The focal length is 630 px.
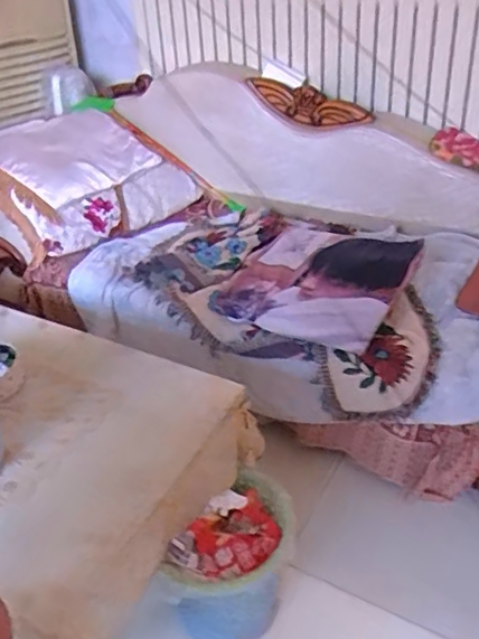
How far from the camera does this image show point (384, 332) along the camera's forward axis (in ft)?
4.694

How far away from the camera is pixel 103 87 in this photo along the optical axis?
227.0 cm

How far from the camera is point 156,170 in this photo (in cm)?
205.2

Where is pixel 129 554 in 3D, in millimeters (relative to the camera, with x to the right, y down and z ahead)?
(-163, 348, 959)

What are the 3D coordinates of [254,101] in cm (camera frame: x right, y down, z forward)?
(4.8, -69.0, 195.5)

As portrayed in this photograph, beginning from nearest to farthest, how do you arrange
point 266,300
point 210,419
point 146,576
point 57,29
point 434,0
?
1. point 146,576
2. point 210,419
3. point 266,300
4. point 434,0
5. point 57,29

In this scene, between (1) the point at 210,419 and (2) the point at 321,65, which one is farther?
(2) the point at 321,65

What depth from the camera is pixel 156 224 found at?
1.954 m

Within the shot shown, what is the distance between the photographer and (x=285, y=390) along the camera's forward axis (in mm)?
1527

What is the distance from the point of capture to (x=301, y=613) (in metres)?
1.325

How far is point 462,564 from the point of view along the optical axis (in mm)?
1384

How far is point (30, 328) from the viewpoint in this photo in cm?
147.2

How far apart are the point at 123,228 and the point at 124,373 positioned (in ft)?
2.373

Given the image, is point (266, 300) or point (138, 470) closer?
point (138, 470)

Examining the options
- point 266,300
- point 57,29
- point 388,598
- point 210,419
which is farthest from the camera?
point 57,29

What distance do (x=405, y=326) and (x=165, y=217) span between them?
903mm

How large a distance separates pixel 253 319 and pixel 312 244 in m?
0.361

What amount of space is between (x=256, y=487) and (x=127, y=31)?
1.722 m

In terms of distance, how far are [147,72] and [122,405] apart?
1.454 m

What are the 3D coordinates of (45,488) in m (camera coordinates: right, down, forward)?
(-0.315, 0.274, 1.049)

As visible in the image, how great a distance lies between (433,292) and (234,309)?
53.6 centimetres

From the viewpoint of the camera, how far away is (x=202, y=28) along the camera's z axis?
1.992 meters

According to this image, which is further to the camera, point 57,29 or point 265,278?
point 57,29
